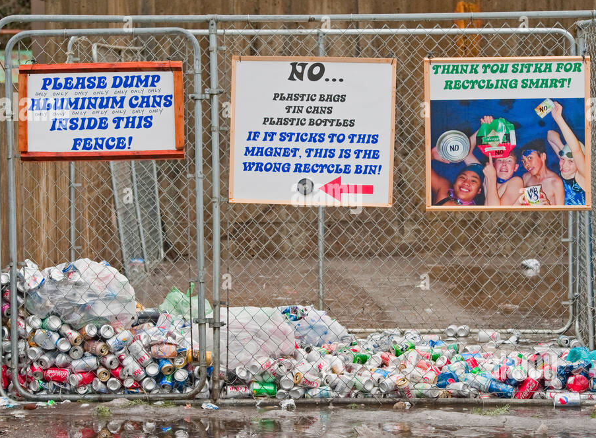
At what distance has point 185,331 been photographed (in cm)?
690

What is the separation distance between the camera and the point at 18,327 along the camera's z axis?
21.4 ft

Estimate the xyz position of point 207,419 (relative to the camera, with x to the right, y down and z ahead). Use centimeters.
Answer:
(-54, 120, 604)

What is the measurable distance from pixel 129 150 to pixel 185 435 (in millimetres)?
1747

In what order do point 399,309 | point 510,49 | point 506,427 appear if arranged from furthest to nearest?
point 510,49, point 399,309, point 506,427

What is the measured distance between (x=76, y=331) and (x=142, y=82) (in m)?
1.67

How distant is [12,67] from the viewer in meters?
6.49

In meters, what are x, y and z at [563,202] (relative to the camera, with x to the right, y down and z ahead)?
(1.65, -0.10, 6.25)

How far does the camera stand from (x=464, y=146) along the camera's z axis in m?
6.30

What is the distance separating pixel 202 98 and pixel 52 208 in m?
2.81

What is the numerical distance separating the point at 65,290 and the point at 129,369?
0.68m

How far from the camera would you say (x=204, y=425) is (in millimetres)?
5945

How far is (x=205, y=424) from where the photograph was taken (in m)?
5.96

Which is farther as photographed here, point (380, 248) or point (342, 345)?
point (380, 248)

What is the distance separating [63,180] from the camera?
8.86 meters

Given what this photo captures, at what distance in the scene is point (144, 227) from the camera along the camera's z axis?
10549 millimetres

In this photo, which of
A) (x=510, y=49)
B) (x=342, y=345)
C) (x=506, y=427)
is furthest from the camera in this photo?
(x=510, y=49)

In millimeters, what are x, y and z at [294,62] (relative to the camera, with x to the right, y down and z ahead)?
(-24, -968, 6258)

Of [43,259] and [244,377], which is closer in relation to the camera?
[244,377]

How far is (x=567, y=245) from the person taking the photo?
10.3m

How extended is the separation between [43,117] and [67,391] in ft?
5.67

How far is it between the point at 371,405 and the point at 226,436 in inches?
40.7

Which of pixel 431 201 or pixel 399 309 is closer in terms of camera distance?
pixel 431 201
